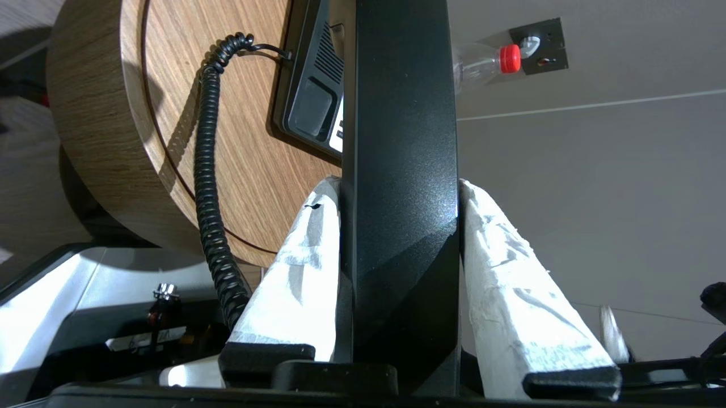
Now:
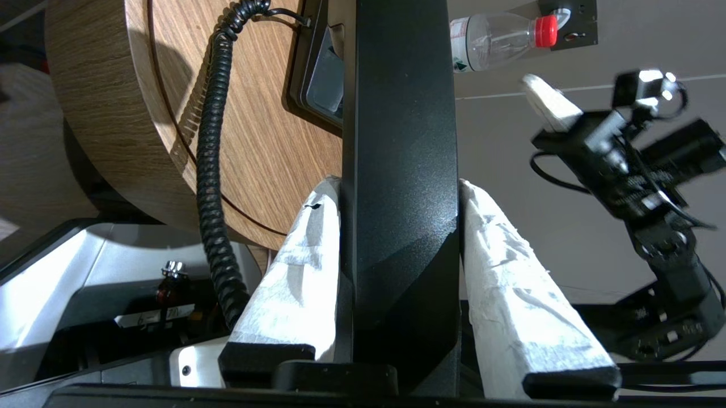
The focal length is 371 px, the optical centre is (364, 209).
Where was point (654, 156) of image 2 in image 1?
moved
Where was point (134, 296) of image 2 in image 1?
[125, 319]
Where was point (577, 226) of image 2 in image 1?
[560, 241]
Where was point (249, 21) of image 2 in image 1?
[235, 56]
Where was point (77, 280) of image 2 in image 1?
[70, 304]
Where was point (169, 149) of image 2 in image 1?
[159, 173]
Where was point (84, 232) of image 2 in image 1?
[77, 256]
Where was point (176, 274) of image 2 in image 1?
[167, 296]
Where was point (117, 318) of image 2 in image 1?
[108, 342]
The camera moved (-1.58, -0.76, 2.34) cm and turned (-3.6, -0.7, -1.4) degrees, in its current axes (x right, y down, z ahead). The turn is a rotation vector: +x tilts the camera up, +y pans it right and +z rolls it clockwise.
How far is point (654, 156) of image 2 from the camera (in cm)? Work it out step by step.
In image 1: it moved, so can't triangulate
Depth by eye ~ 35.6 cm
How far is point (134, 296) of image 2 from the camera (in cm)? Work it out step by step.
In image 1: (125, 319)
Lens distortion: small
Corrected for the turn = (125, 319) rotated by (3.6, 0.7, 1.4) degrees = (133, 288)
Parallax in y = 288 - 296 = -8 px, too small to triangulate
Depth by eye ~ 57.5 cm
